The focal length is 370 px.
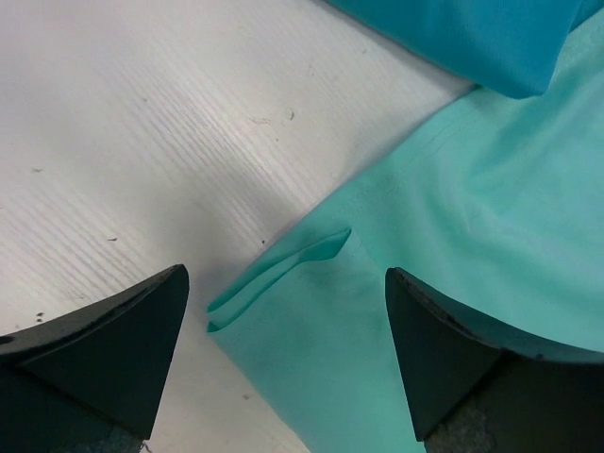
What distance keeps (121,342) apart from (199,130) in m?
0.124

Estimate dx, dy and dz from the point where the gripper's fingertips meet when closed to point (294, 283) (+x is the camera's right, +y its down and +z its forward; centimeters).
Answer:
(0.2, 1.2, 5.7)

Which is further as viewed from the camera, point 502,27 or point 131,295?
point 502,27

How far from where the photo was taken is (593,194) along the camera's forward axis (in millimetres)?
253

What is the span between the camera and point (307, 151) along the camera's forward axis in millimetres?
203

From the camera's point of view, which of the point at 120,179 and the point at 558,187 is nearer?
the point at 120,179

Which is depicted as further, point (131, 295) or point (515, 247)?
point (515, 247)

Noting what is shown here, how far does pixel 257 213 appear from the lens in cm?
20.1

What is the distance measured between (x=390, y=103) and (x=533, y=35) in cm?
7.5

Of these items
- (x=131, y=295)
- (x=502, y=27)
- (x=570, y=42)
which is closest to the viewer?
(x=131, y=295)

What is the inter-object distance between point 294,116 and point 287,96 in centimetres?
1.1

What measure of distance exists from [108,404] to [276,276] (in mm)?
120

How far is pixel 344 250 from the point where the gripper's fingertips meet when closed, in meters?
0.062

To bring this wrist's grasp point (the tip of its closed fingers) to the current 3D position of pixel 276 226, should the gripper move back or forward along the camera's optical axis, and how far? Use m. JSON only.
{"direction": "forward", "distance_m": 0.054}

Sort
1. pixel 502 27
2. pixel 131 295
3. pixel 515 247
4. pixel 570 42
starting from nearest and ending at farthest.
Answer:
1. pixel 131 295
2. pixel 502 27
3. pixel 570 42
4. pixel 515 247

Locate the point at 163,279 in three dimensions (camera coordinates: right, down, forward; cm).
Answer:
(-4.6, 1.6, 12.4)

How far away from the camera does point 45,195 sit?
0.176 m

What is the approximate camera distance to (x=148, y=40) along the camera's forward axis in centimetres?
17.9

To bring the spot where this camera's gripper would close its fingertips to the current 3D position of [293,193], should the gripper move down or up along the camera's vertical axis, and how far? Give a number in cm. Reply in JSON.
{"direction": "up", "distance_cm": 3.7}

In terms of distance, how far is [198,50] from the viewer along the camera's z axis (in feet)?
0.606

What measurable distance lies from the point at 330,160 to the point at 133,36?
0.116 meters

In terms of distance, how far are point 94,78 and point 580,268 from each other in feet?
1.055

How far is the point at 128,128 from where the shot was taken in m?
0.181

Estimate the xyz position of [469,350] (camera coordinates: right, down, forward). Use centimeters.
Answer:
(3.5, 2.5, 7.6)

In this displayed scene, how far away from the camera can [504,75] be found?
0.612 feet

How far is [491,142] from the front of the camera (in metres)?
0.229

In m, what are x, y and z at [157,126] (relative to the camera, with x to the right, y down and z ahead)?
(-0.071, -0.052, 0.184)
